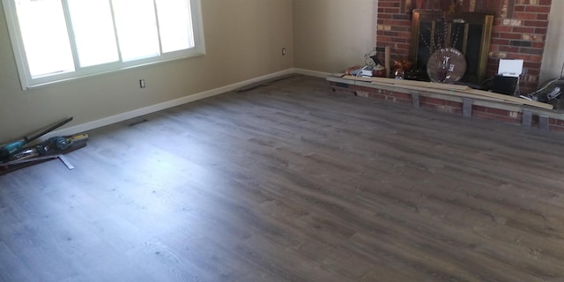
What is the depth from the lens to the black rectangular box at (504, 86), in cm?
447.3
